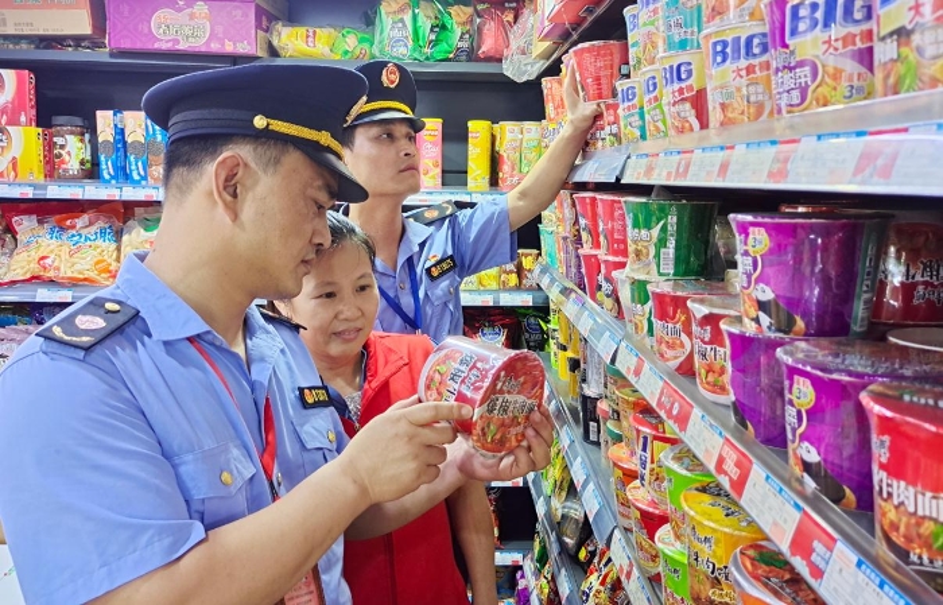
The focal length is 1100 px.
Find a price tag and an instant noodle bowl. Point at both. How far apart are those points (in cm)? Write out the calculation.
Price tag: at (771, 507), depth ~ 106.9 cm
Instant noodle bowl: at (808, 271), depth ~ 112.8 cm
Offset in the image plane ~ 23.7 cm
Depth offset = 112.8 - 106.9 = 5.9 cm
Total distance = sqrt(offset in the image plane**2 + depth offset**2) = sqrt(23.7**2 + 5.9**2) = 24.4 cm
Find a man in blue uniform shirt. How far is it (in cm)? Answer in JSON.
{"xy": [443, 236], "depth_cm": 248.0}
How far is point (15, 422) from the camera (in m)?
1.16
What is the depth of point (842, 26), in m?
1.01
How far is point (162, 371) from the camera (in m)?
1.27
